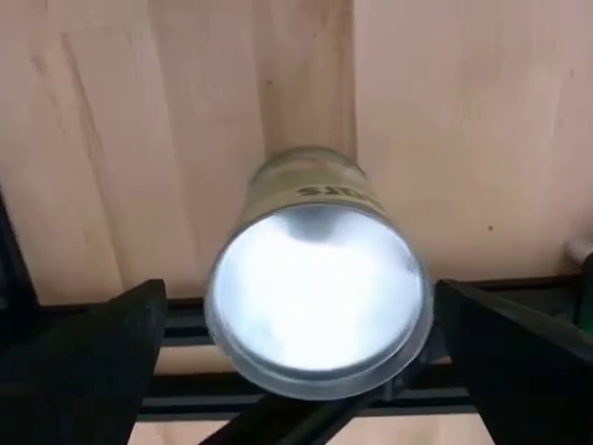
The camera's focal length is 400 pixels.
depth reading for point column 169, row 108	197 millimetres.
camera depth of point column 486, row 281	232 millimetres.
point column 64, row 241 depth from viewpoint	224 millimetres.
